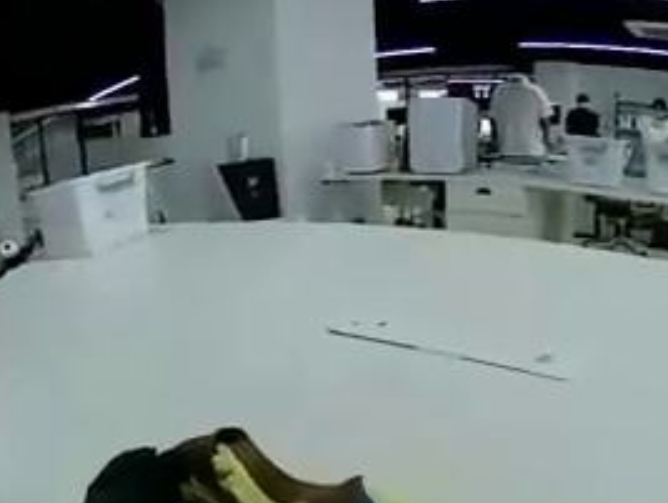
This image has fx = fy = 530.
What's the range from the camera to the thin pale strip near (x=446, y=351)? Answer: approximately 0.53 m
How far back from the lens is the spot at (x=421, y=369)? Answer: approximately 0.50 m
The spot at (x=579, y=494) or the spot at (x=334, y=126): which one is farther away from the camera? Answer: the spot at (x=334, y=126)
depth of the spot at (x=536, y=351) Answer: approximately 0.52 m
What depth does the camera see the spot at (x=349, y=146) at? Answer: approximately 2.79 m
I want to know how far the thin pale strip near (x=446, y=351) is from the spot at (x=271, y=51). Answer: approximately 2.64 m
